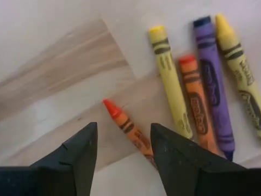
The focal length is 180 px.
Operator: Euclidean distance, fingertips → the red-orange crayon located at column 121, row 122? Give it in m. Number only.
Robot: 0.005
